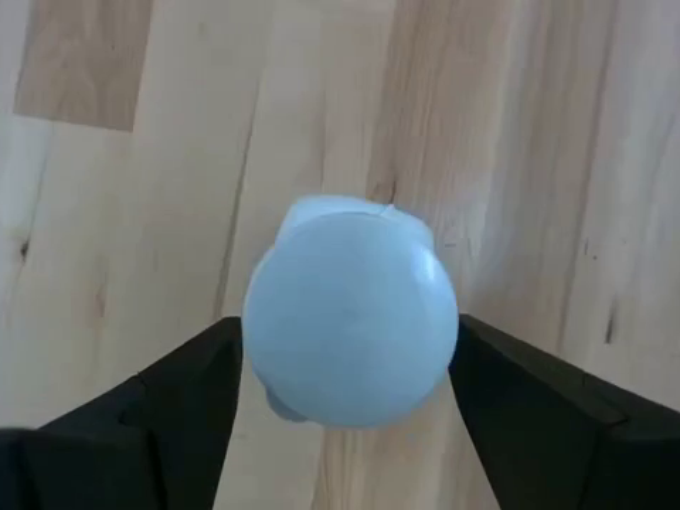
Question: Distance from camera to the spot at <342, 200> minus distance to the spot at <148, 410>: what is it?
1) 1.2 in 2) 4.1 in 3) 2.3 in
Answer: 2

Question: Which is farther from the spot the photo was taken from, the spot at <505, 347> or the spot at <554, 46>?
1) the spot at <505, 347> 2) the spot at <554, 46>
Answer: 2

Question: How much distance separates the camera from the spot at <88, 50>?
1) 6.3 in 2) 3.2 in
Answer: 1

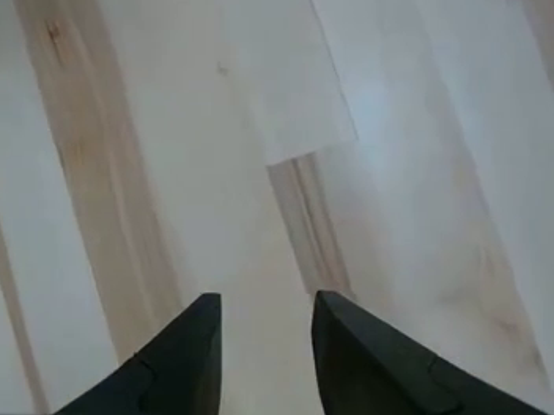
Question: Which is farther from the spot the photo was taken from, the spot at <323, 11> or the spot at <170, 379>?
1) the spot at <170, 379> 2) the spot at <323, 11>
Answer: 2

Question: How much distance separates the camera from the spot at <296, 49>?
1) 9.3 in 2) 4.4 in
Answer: 1

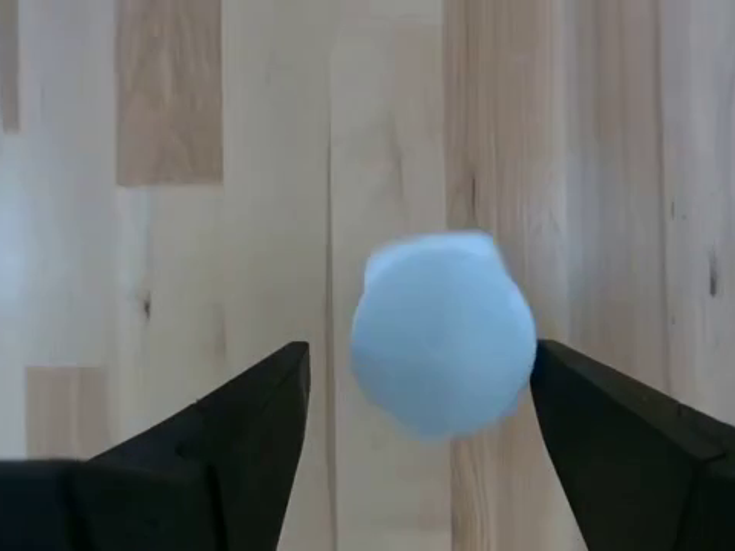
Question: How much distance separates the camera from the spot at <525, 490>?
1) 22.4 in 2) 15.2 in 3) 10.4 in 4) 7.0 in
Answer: 4

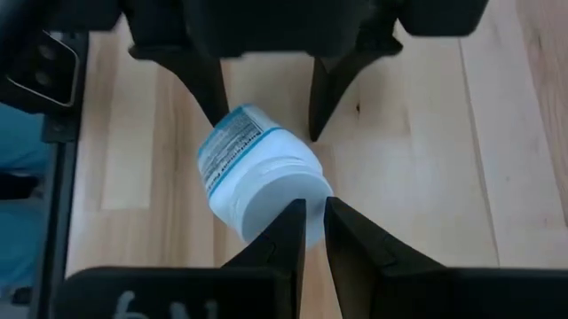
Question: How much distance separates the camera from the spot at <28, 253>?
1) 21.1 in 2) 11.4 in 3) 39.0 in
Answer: 1

